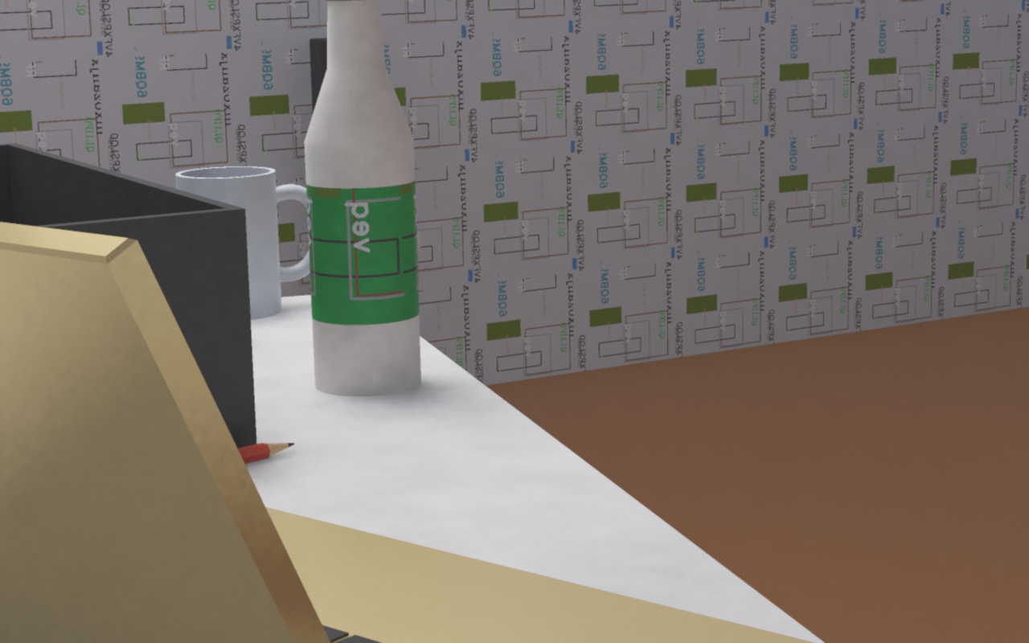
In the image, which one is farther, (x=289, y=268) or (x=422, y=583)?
(x=289, y=268)

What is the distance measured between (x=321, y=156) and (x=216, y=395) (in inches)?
6.57

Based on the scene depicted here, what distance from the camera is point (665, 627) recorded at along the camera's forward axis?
2.145 feet

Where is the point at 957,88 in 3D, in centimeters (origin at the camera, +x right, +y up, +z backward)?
(127.3, 66.9, -550.1)

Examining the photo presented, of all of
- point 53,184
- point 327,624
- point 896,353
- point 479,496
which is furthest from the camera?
point 896,353

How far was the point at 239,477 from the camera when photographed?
15.02 inches

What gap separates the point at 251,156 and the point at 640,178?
3.573 ft

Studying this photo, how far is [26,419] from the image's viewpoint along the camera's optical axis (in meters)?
0.410

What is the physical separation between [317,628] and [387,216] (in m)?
0.643

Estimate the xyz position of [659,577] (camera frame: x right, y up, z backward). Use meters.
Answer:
(0.056, -0.099, -0.742)

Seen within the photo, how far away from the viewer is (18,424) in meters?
0.414

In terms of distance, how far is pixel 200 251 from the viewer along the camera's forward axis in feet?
2.990

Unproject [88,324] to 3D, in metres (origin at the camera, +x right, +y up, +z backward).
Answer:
(-0.082, -0.001, -0.368)

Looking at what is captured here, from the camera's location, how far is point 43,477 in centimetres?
42.2

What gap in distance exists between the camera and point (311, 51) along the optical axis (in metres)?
4.507

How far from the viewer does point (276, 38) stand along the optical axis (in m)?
4.482

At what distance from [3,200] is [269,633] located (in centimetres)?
91.0

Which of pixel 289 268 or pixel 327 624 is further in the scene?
pixel 289 268

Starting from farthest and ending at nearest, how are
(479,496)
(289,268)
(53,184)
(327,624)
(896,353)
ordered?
(896,353) → (289,268) → (53,184) → (479,496) → (327,624)

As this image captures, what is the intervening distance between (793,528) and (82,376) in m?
3.362

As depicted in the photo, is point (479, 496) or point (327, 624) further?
point (479, 496)

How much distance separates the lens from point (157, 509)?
1.308ft

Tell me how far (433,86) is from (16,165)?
11.461 feet
